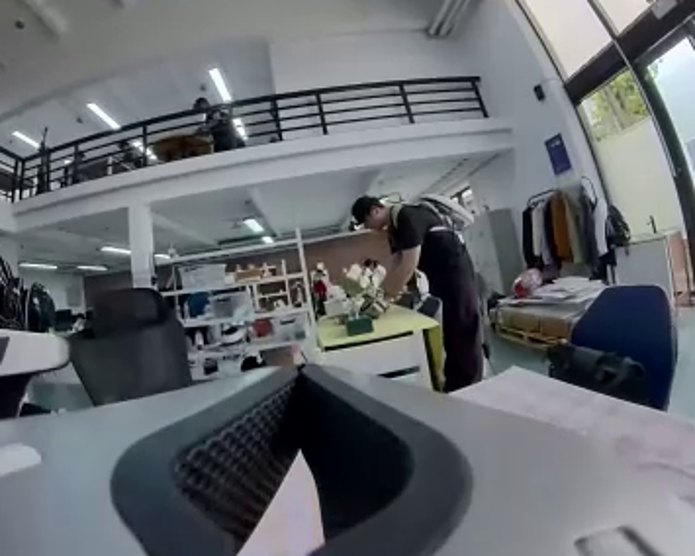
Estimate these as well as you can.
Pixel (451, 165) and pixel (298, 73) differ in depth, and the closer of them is pixel (298, 73).
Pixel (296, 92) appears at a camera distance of 3.5 meters.
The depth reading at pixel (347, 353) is 1.0 meters.
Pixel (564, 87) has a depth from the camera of 2.8 meters.
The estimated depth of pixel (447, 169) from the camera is 5.1 meters.
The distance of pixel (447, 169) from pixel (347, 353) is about 5.0 meters.
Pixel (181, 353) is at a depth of 1.2 meters.
